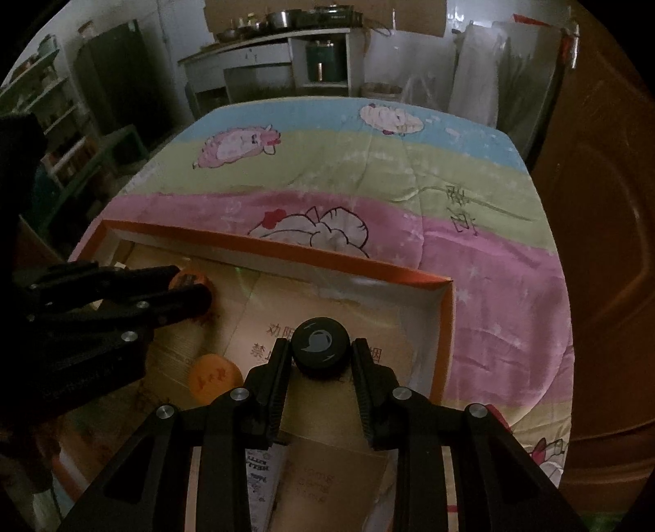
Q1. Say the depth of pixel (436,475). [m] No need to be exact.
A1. Roughly 0.04 metres from the viewpoint.

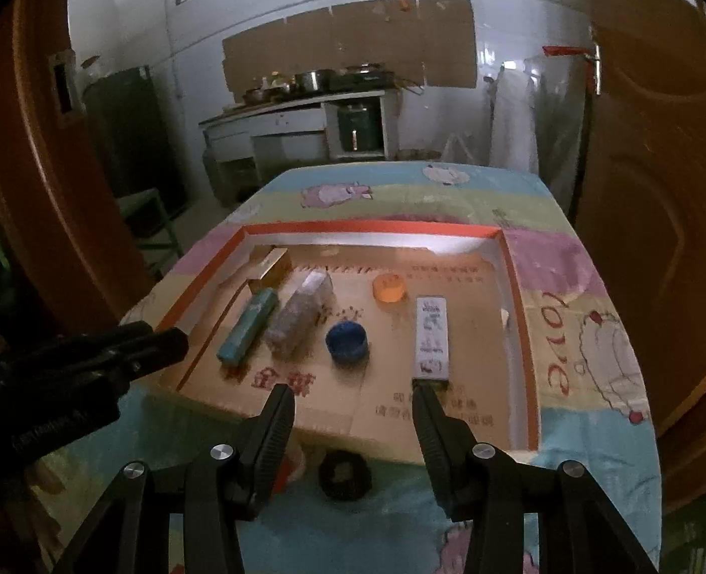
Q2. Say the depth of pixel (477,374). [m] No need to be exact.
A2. Roughly 0.20 metres from the viewpoint.

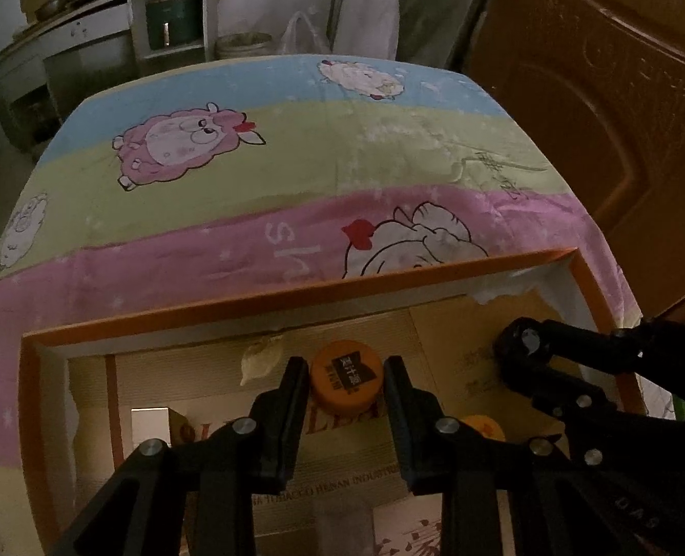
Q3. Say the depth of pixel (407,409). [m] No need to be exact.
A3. Roughly 0.09 metres from the viewpoint.

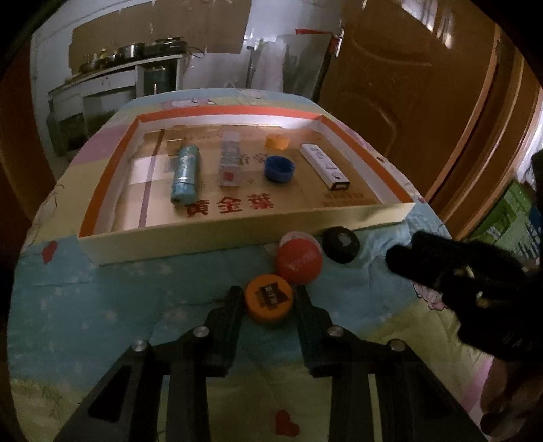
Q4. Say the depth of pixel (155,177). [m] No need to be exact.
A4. Roughly 0.18 metres from the viewpoint.

